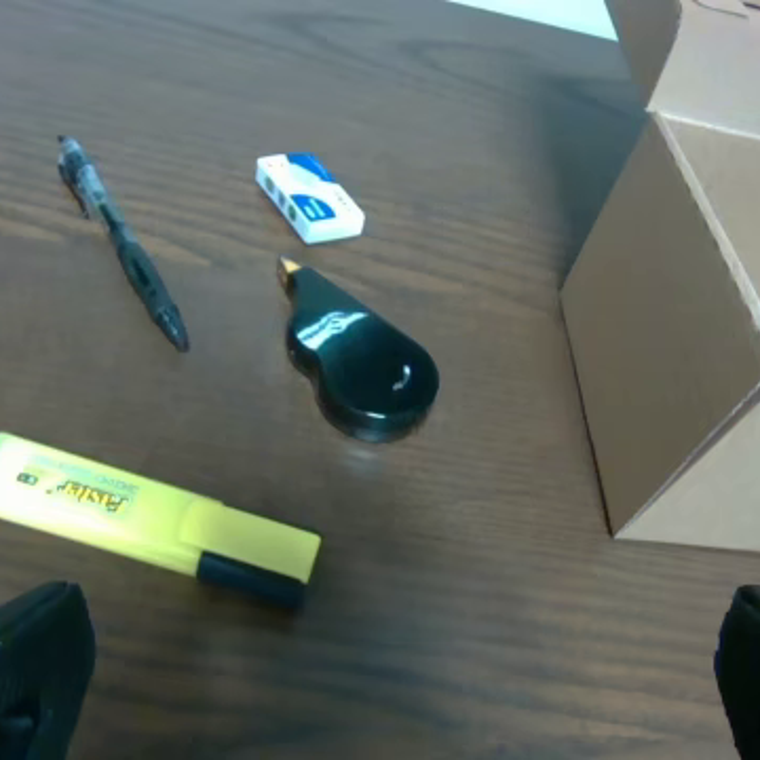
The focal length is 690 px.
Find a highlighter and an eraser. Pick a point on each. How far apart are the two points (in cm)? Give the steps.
Highlighter: pixel (11, 478), depth ≈ 20.6 cm
Eraser: pixel (313, 201), depth ≈ 31.7 cm
Offset across the image ≈ 13.7 cm
Depth offset = 31.7 - 20.6 = 11.1 cm
Distance = sqrt(offset across the image^2 + depth offset^2) = sqrt(13.7^2 + 11.1^2) = 17.6 cm
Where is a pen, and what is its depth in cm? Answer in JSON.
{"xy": [79, 172], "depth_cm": 30.7}
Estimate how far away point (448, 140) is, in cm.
40.8
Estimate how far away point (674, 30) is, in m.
0.278
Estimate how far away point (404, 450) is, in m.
0.261
